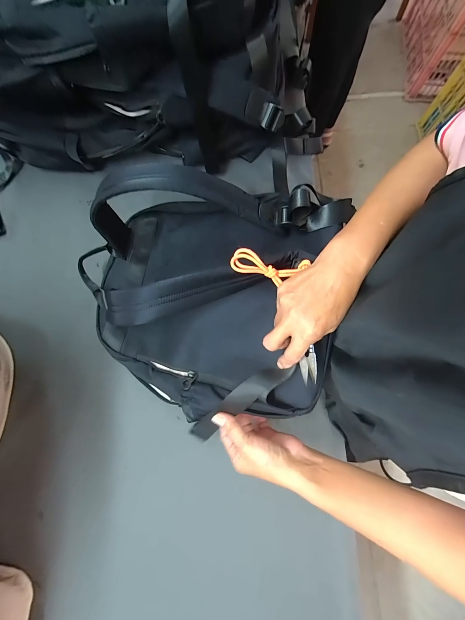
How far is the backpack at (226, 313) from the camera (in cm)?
34.8
